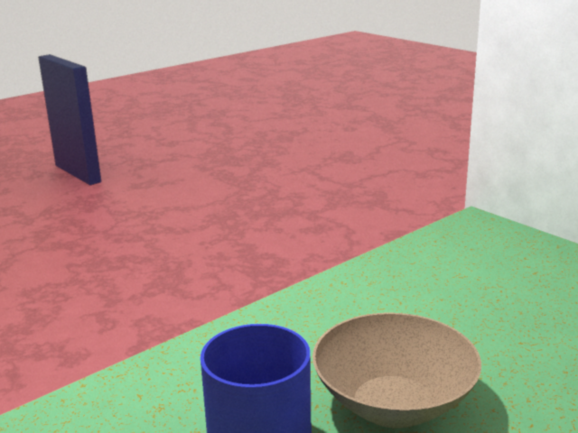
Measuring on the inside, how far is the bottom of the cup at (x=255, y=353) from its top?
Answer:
0.10 m
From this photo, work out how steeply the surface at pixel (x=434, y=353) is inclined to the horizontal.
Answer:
51 deg
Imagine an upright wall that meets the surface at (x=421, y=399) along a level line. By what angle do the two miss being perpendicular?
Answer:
0 deg
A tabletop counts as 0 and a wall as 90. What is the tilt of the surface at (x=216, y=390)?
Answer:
90 deg
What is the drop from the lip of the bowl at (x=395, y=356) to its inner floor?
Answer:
0.05 m
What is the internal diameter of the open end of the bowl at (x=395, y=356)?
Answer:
0.16 m
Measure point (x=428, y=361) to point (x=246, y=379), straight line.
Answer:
0.20 m
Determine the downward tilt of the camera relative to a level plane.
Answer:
24 deg
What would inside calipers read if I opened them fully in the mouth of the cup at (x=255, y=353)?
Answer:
0.09 m
